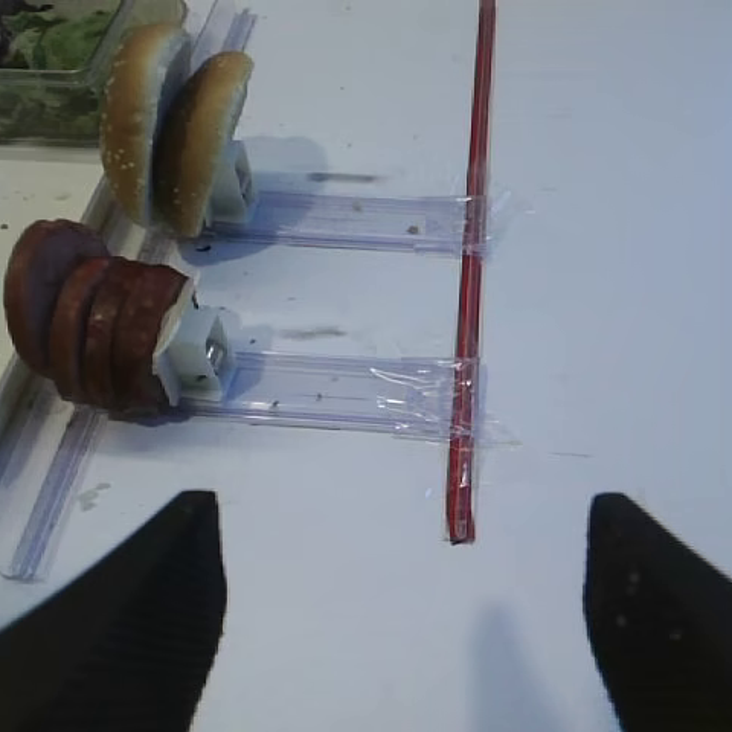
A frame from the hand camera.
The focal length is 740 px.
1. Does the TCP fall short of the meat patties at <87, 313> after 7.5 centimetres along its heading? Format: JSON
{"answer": true}
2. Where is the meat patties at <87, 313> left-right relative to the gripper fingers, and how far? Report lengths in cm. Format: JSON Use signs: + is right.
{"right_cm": -11.7}
